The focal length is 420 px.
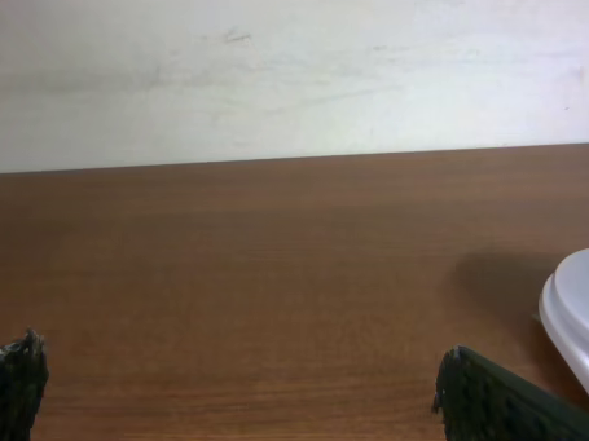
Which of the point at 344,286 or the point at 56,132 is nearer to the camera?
the point at 344,286

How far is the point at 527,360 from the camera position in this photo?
311mm

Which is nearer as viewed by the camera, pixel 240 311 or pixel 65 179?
pixel 240 311

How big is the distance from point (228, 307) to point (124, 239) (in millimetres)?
167

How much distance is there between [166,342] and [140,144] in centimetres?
37.8

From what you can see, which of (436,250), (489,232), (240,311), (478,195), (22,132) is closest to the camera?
(240,311)

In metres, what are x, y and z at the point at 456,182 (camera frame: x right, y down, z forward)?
(0.201, -0.047, 0.549)

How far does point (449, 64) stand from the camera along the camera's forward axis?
579mm

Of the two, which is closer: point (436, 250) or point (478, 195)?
point (436, 250)

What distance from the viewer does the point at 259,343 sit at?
0.323 meters

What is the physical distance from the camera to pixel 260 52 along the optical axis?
0.556 meters

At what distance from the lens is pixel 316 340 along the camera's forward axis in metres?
0.326

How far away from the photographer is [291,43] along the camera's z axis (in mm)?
553

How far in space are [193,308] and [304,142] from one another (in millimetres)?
344

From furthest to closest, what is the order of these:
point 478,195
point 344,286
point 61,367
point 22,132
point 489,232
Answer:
1. point 22,132
2. point 478,195
3. point 489,232
4. point 344,286
5. point 61,367

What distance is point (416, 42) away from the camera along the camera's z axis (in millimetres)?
562

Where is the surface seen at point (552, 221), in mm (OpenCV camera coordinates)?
(267, 1, 467)

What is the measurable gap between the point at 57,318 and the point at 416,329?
0.977 feet

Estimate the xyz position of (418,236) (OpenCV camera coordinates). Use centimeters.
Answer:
(12.6, 1.6, 44.8)

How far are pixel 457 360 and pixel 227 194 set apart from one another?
1.517ft

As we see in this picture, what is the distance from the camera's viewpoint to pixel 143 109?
58.2cm

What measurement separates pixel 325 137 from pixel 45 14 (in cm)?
41.2

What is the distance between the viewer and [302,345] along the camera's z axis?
322mm
